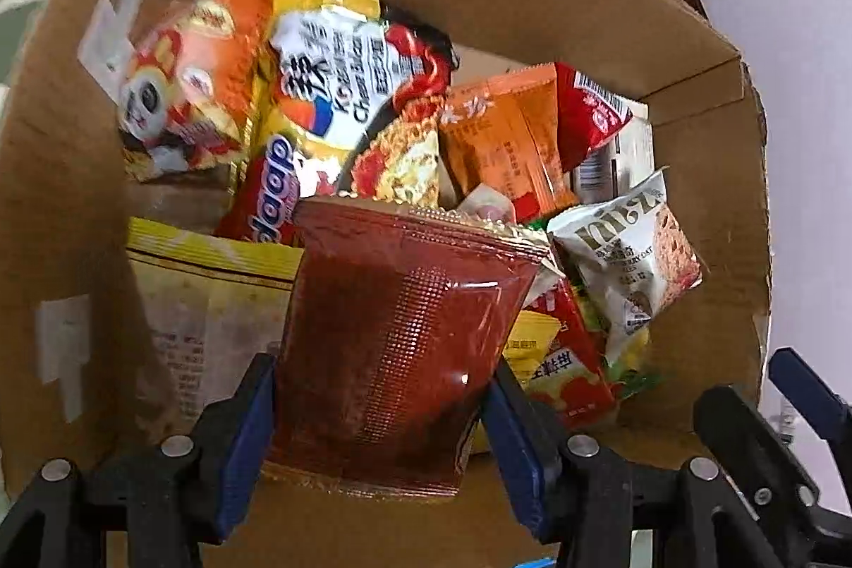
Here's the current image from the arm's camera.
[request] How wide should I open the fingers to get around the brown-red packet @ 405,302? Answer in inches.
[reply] About 2.1 in across.
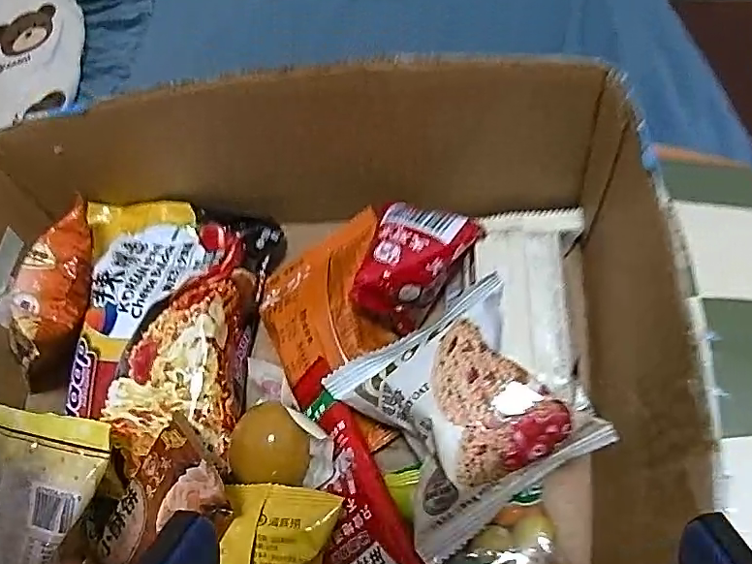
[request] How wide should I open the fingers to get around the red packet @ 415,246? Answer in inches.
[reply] About 1.5 in across.
